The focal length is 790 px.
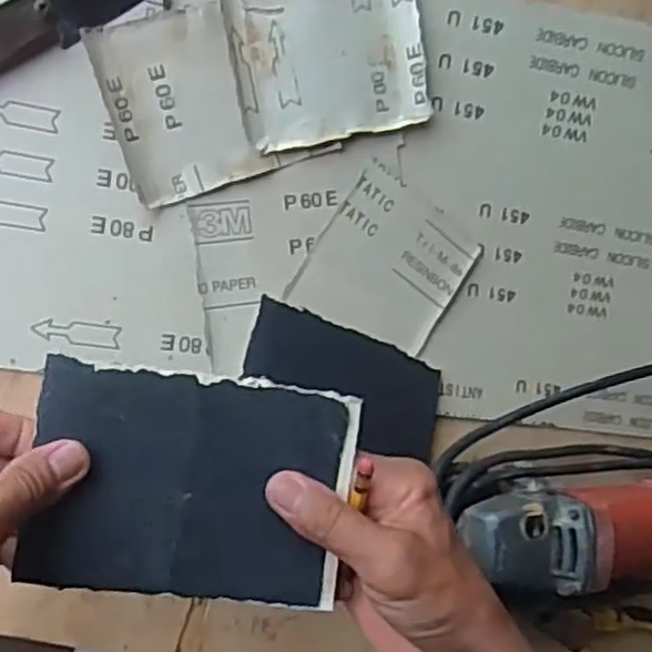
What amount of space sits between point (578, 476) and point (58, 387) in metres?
0.419

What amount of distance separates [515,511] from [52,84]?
402 mm

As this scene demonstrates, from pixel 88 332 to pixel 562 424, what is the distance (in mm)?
386

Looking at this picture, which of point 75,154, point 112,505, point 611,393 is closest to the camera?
point 112,505

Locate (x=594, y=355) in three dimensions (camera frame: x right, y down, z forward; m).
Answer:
(0.209, 0.023, 0.652)

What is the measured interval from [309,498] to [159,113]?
10.36 inches

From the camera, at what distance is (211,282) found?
51.2 cm

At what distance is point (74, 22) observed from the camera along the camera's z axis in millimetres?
461

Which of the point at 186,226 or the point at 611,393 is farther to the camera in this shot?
the point at 611,393

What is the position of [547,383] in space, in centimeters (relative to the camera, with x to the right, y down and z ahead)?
(16.9, 4.5, 63.9)

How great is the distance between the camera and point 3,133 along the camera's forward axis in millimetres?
451

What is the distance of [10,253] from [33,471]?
0.175m

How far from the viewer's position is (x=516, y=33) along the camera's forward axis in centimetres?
59.4

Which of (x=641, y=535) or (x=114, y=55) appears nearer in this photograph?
(x=114, y=55)

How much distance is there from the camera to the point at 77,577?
351 mm

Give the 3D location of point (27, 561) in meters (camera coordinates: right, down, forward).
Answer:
(-0.136, 0.108, 0.344)

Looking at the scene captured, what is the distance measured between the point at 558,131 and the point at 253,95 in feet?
0.797

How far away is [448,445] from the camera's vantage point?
0.591 m

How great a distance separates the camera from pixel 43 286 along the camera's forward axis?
46.4cm

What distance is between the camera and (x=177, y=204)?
49.9 cm

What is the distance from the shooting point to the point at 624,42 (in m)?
0.609

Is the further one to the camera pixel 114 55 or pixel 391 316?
pixel 391 316

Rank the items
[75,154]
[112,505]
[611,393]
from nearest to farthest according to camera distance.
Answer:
[112,505], [75,154], [611,393]
